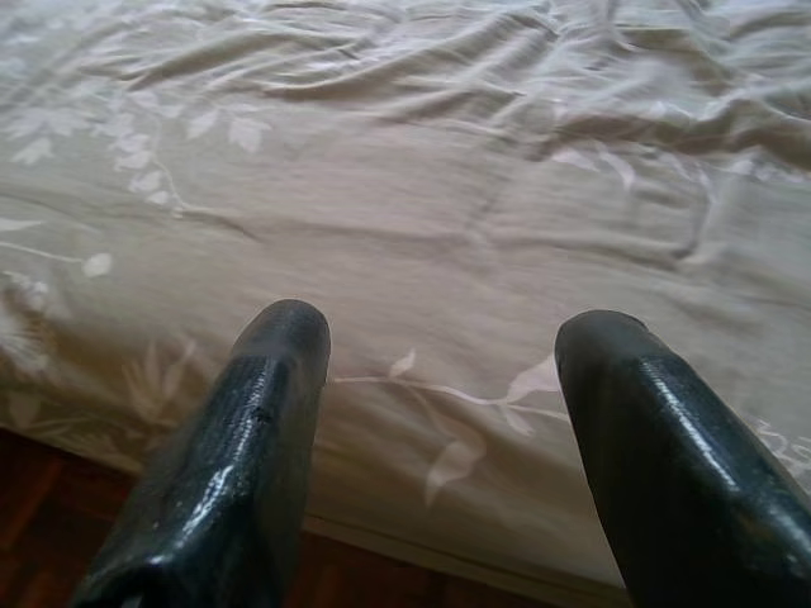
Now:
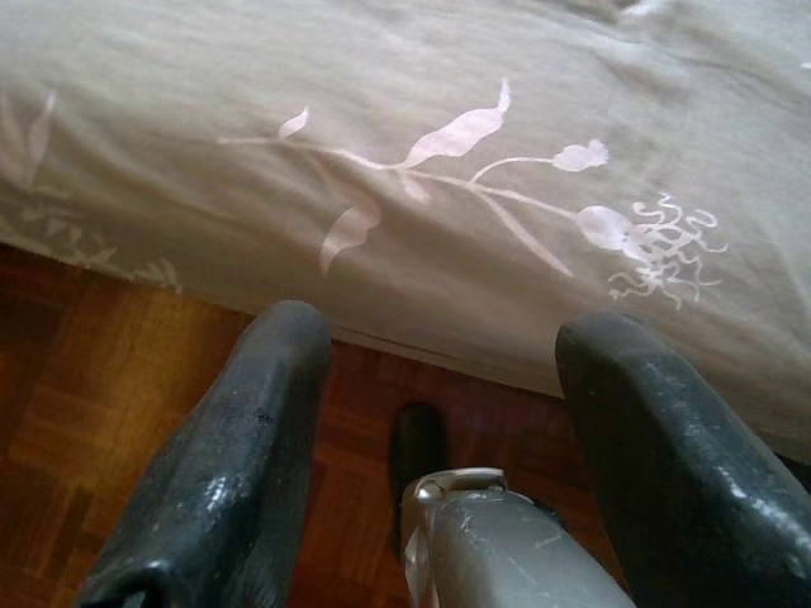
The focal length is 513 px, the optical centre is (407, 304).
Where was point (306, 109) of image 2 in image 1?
[412, 351]
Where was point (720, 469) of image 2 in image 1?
on the gripper
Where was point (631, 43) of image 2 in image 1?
[695, 286]
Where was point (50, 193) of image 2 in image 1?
[170, 425]
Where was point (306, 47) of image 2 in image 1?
[410, 298]
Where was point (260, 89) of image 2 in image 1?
[372, 334]
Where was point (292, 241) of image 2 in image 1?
[396, 472]
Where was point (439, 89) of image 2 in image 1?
[530, 331]
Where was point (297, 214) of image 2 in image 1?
[403, 447]
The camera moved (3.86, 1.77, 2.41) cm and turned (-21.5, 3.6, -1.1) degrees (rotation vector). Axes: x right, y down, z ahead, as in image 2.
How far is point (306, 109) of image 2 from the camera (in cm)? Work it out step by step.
In image 1: (412, 351)
Lens distortion: small
Without the rotation = (412, 351) rotated by (21.5, -3.6, 1.1) degrees = (380, 154)
Shift in x = 380 − 306 = 74 px
Pixels from centre = 380 − 407 = -27 px
Depth = (focal length × move right − pixels from centre × move ahead) ÷ shift = (513 × 3.86 − (-27) × 2.41) ÷ 74 = (1980.18 − (-65.07)) ÷ 74 = 2045.25 ÷ 74 = 27.6 cm
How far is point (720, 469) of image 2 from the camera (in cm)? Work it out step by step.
In image 1: it moves with the camera, so can't triangulate
Estimated depth ≈ 5.8 cm
